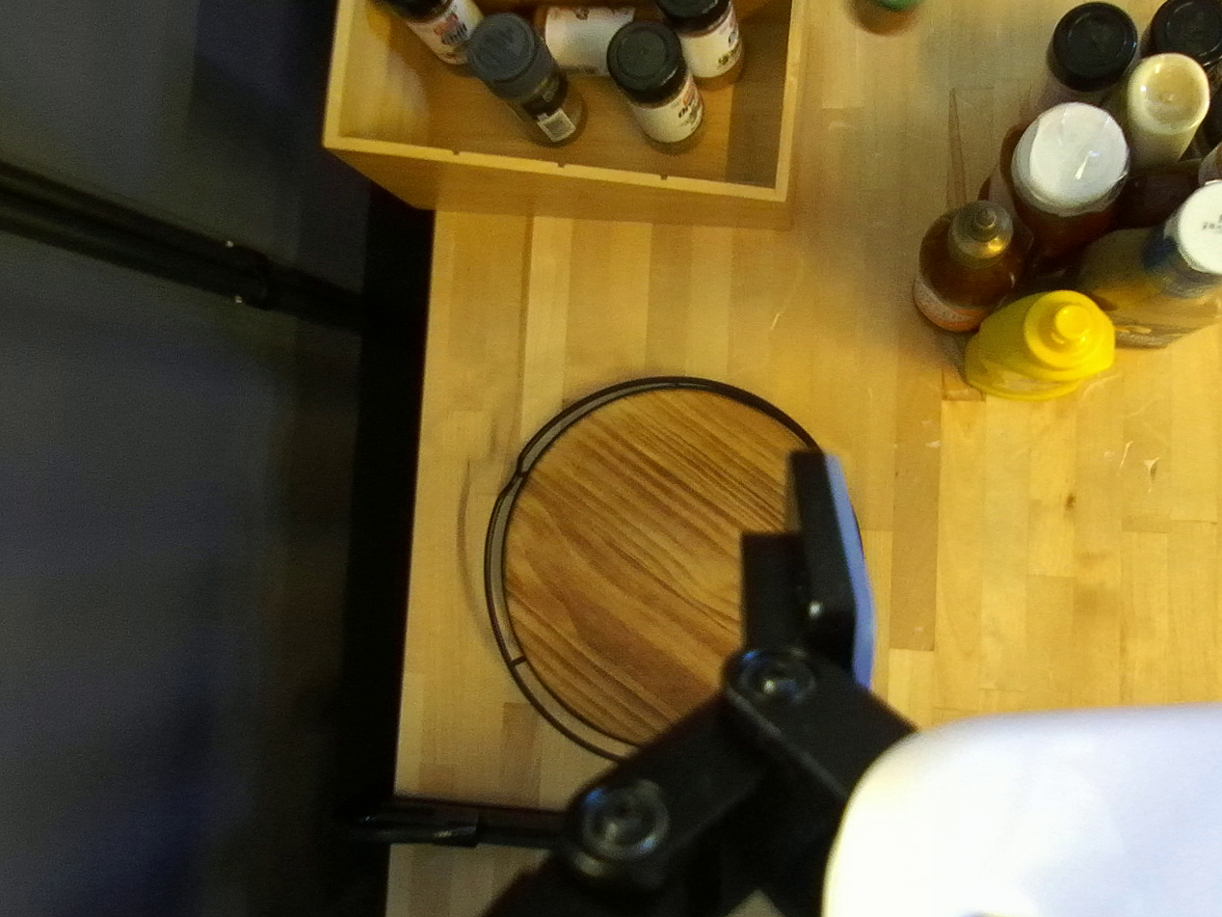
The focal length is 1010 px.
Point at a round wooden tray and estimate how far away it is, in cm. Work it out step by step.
Position in the image: (650, 477)
Edges: (555, 725), (695, 379)
Size in pixels = √((695 − 555)² + (725 − 379)²) = 373 px
True size ≈ 24.0 cm
Depth = focal length × true size ÷ size in pixels = 1010 × 24.0 ÷ 373 = 65.0 cm
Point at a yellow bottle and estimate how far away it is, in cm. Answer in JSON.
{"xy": [1042, 343], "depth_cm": 51.7}
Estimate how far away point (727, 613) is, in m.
0.64
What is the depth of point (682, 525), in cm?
64.9
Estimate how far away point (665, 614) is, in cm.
64.6
